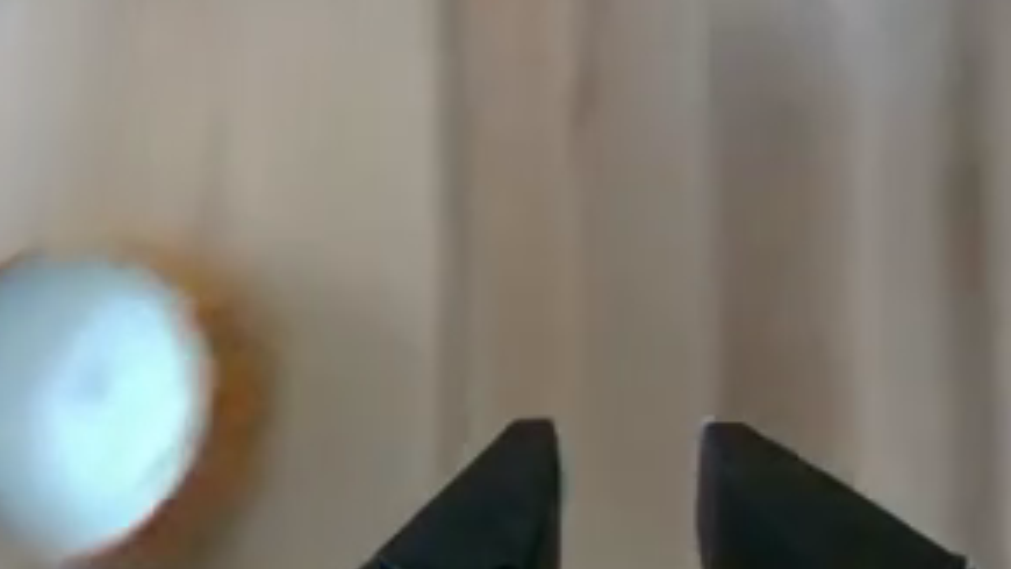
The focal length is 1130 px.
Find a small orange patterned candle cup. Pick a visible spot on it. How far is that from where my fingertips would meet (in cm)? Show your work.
Where the fingertips would meet: at (631, 495), depth ≈ 11.0 cm
Small orange patterned candle cup: at (95, 347), depth ≈ 22.2 cm
Ahead = object depth - fingertip depth = 22.2 - 11.0 = 11.2 cm
Right of the fingertips ≈ -9.5 cm
Down from the fingertips ≈ -0.9 cm
Distance = √(ahead² + right² + down²) = √(11.2² + (-9.5)² + (-0.9)²) = 14.7 cm
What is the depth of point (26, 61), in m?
0.245
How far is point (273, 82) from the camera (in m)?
0.236
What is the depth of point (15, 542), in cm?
23.7
